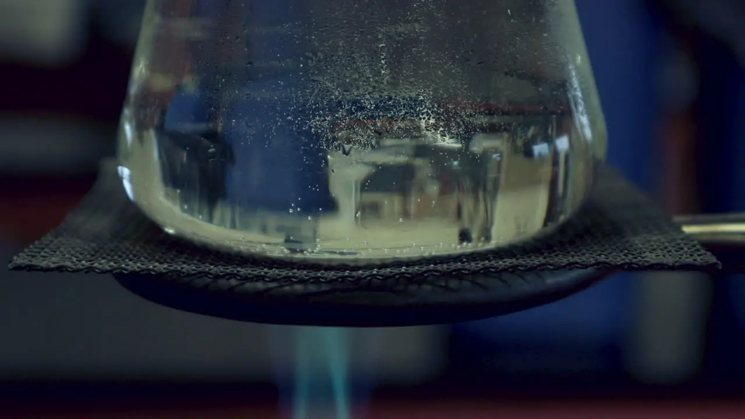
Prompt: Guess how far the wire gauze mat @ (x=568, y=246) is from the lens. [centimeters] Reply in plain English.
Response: The wire gauze mat @ (x=568, y=246) has a depth from the camera of 20.6 cm.

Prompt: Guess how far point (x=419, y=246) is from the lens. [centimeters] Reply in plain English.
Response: Point (x=419, y=246) has a depth from the camera of 19.3 cm.

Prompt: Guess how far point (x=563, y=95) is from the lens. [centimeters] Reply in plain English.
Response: Point (x=563, y=95) has a depth from the camera of 20.7 cm.

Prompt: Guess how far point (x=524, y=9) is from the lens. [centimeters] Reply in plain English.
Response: Point (x=524, y=9) has a depth from the camera of 20.3 cm.

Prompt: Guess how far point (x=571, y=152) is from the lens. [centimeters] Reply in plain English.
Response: Point (x=571, y=152) has a depth from the camera of 20.7 cm.

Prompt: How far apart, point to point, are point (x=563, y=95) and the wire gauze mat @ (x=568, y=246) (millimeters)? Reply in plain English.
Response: The distance from point (x=563, y=95) to the wire gauze mat @ (x=568, y=246) is 29 mm.

